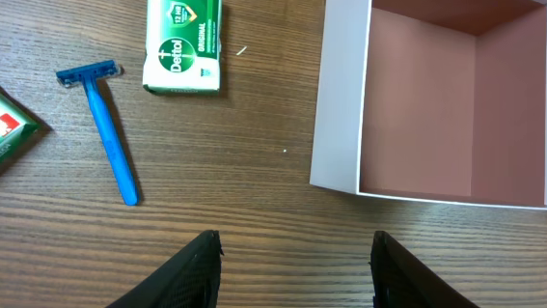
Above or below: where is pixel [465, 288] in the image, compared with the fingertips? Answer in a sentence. In the image, pixel [465, 288] is below the fingertips.
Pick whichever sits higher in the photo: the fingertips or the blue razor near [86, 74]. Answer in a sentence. The blue razor near [86, 74] is higher in the photo.
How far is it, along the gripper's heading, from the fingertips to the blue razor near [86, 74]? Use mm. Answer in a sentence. Looking down the gripper's axis, the fingertips are behind the blue razor near [86, 74] by 160 mm.
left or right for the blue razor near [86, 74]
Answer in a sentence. To grasp the blue razor near [86, 74], the jaws have to slide left.
